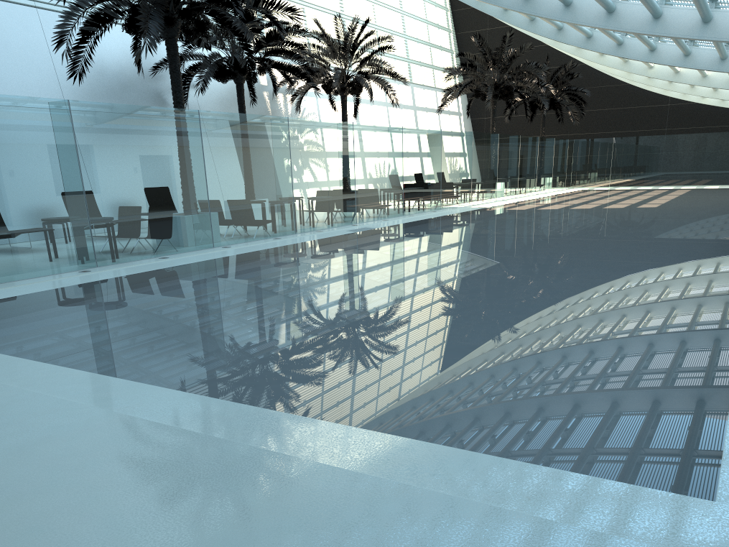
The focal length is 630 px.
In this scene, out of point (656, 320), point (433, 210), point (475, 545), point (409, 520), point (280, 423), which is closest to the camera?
point (475, 545)

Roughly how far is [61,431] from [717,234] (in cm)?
1328

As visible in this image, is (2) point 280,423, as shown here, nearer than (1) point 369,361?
Yes

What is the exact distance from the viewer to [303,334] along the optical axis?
241 inches

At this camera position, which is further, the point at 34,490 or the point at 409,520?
the point at 34,490

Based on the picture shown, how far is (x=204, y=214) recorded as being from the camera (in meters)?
13.2

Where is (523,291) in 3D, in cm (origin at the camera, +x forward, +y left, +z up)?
(793, -200, -23)

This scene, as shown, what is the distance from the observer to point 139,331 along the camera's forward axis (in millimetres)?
6499

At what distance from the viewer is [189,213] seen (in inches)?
506

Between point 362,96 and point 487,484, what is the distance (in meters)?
29.8

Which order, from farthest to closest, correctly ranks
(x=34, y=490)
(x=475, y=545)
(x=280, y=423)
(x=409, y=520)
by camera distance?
(x=280, y=423), (x=34, y=490), (x=409, y=520), (x=475, y=545)

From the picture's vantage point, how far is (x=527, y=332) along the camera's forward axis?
593 centimetres

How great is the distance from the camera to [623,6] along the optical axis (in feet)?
47.5

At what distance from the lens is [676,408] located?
3.92m

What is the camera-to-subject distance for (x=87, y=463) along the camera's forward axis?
130 inches

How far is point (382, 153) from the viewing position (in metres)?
19.3

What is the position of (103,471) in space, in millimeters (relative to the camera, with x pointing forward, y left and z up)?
(3180, 1383, -1035)

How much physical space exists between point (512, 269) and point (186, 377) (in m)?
6.03

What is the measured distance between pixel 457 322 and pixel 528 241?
729 cm

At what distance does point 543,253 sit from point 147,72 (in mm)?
14633

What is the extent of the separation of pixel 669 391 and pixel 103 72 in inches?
742

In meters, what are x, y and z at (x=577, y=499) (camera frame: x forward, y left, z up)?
(2.80, -1.00, -1.05)

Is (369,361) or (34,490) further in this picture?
(369,361)
